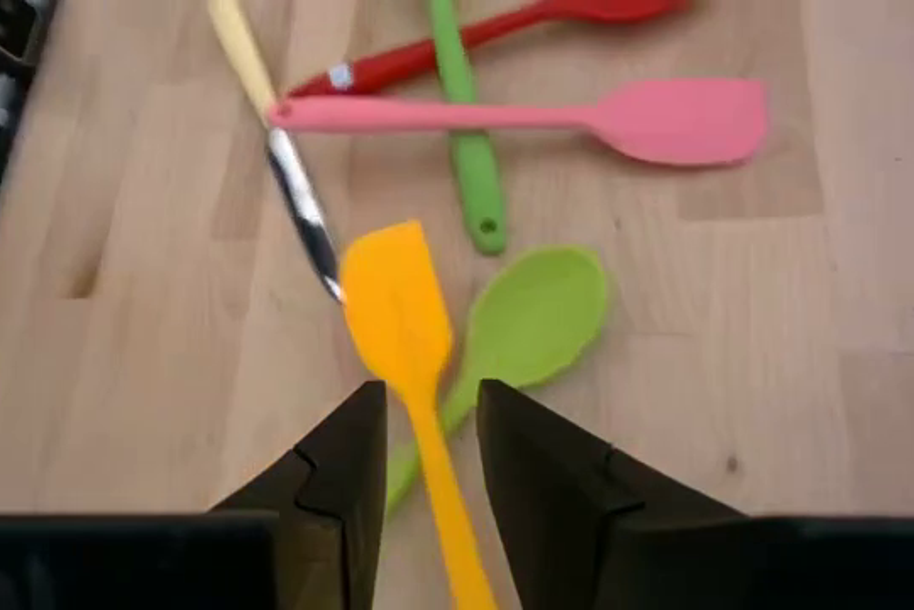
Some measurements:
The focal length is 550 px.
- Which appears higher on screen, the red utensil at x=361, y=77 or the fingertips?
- In the picture, the red utensil at x=361, y=77 appears higher than the fingertips.
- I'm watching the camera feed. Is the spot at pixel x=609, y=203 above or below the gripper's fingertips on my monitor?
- The spot at pixel x=609, y=203 appears above the gripper's fingertips in the image.
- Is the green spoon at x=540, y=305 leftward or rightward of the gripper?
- That's right.
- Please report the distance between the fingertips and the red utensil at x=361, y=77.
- Roughly 20.8 centimetres.
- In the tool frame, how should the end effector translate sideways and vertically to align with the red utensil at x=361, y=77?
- Move 1.8 centimetres to the left and 6.8 centimetres up.
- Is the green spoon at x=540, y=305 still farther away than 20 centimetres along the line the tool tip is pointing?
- no
